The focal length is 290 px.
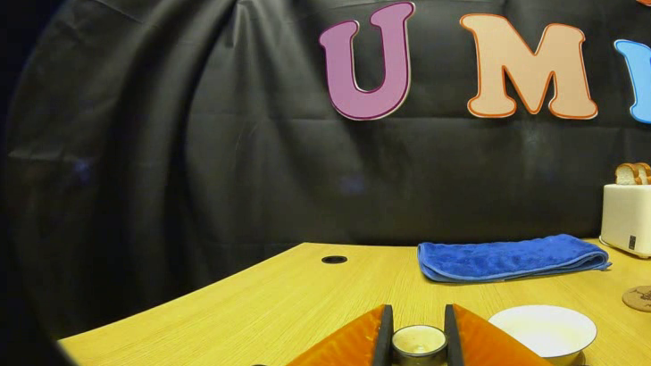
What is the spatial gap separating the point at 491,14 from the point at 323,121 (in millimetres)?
540

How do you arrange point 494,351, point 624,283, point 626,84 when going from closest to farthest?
point 494,351 → point 624,283 → point 626,84

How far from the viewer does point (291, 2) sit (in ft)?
2.48

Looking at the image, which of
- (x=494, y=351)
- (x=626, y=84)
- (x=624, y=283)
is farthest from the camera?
(x=626, y=84)

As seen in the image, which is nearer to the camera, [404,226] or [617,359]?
[617,359]

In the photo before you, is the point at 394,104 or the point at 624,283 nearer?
the point at 624,283

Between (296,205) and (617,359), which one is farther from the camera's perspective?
(296,205)

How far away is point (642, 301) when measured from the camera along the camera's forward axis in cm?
14.9

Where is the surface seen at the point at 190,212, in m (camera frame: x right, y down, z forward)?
(-0.342, 0.079, 0.654)

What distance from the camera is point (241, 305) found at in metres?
0.35

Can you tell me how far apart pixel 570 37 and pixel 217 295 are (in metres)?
0.97

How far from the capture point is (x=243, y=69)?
2.344 ft

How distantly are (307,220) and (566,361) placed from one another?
67.9cm

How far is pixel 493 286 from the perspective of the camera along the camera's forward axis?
34.8cm

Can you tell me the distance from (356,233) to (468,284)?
1.179ft

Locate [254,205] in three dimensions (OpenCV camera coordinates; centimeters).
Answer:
(-19.3, 6.6, 74.5)

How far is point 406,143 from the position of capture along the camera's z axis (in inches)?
25.01

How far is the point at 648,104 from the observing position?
344 millimetres

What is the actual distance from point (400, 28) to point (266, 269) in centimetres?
69.3

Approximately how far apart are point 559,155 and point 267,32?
2.852 feet

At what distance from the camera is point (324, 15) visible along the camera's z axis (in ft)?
2.36

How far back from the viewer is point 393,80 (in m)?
0.62

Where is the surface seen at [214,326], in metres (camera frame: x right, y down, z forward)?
(-0.149, 0.186, 0.287)
